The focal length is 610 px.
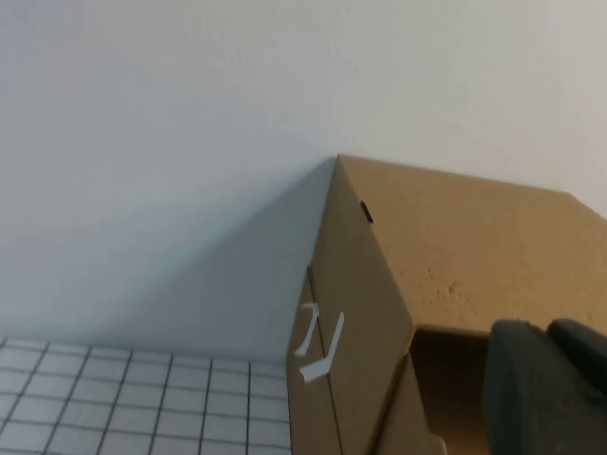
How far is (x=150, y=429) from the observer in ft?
2.074

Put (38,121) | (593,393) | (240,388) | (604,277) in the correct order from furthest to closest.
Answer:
1. (240,388)
2. (38,121)
3. (604,277)
4. (593,393)

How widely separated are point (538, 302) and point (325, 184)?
28.4cm

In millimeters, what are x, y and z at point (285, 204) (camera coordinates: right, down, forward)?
(-20, -25, 660)

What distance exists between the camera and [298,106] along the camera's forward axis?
0.611 metres

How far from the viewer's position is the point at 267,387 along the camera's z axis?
28.69 inches

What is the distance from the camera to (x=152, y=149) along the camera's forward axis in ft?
2.023

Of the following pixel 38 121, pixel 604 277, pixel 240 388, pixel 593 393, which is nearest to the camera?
pixel 593 393

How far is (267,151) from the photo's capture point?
2.070 ft

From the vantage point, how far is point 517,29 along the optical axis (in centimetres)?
58.7

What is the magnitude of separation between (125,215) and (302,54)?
0.822ft

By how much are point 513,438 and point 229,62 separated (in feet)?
1.745

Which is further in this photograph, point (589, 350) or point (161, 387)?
point (161, 387)

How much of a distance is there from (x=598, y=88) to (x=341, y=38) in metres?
0.266

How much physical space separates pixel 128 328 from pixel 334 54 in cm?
39.1

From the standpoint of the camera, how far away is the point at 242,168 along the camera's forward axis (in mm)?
637

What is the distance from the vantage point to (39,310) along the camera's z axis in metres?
0.696

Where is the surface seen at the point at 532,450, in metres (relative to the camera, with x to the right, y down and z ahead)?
(0.027, 0.026, 0.071)

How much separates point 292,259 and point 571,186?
314 millimetres

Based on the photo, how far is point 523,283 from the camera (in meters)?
0.446

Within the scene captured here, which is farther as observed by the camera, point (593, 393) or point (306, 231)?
point (306, 231)

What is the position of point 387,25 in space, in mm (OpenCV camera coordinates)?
(78, -189, 575)
